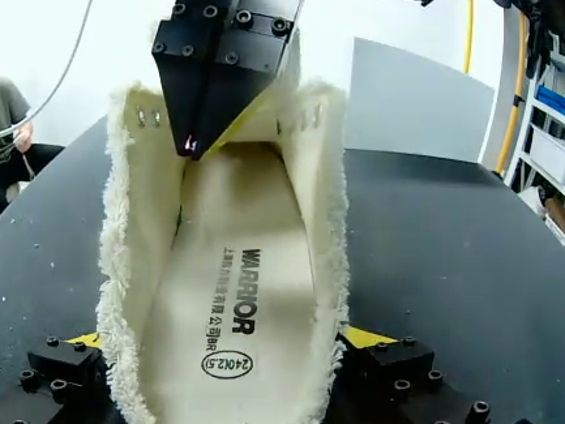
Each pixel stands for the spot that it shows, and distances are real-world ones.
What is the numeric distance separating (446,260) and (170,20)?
0.719 feet

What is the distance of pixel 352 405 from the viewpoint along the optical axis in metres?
0.075

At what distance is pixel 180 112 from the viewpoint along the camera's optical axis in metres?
0.087

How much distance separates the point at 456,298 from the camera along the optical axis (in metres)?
0.149

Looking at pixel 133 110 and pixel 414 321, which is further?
pixel 414 321

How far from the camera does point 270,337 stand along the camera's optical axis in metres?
0.089

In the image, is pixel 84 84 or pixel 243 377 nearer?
pixel 243 377

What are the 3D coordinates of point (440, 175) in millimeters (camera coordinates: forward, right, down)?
(312, 206, -49)

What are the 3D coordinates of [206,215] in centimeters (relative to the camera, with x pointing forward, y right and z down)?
(14.6, -4.1, 0.2)

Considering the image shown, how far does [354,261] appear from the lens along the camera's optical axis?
0.558ft

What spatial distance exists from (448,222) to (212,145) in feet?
0.737

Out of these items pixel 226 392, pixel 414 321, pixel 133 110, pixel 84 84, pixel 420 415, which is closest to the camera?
pixel 420 415

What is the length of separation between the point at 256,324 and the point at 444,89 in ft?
1.275

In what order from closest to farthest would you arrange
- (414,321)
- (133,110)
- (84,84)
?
(133,110) < (414,321) < (84,84)

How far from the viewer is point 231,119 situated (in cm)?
8.7

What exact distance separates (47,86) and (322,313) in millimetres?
1773

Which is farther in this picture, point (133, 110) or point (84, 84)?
point (84, 84)

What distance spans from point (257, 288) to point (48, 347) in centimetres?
8.1

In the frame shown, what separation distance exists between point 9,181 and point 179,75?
1.348 meters

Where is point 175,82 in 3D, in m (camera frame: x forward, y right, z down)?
(0.084, -0.035, -0.046)

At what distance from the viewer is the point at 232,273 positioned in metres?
0.114

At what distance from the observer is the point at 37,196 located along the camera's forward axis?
19.6 cm

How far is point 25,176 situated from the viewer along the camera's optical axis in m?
0.850
